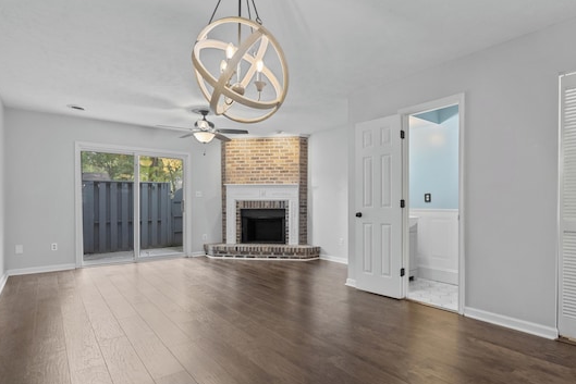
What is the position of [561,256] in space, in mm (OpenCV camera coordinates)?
(2267, 534, 2636)

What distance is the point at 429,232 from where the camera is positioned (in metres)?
4.87

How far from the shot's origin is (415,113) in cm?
381

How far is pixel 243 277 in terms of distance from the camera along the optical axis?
500cm

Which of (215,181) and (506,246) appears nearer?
(506,246)

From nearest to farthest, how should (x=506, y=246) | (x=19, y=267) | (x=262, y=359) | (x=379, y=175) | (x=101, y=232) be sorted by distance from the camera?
(x=262, y=359) → (x=506, y=246) → (x=379, y=175) → (x=19, y=267) → (x=101, y=232)

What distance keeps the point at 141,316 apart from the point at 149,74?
8.68ft

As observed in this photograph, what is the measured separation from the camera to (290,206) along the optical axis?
715 centimetres

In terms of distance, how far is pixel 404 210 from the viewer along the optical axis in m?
3.80

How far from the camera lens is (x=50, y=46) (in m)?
3.27

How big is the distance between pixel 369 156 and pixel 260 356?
272cm

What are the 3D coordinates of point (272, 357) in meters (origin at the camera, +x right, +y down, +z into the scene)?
(-0.11, 1.19, 2.35)

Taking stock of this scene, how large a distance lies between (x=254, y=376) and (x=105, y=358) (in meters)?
1.14

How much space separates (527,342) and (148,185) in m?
6.43

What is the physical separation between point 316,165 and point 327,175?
0.41 meters

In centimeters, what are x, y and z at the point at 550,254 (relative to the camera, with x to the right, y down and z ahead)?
(221, 52, 268)

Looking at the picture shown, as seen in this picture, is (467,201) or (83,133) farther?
(83,133)

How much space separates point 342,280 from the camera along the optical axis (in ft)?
15.8

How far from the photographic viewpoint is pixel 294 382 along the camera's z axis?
6.58 ft

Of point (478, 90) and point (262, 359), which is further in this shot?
point (478, 90)

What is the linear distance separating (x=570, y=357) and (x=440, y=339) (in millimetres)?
865

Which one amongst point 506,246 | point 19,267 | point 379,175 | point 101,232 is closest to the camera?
point 506,246

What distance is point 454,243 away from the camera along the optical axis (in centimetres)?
455
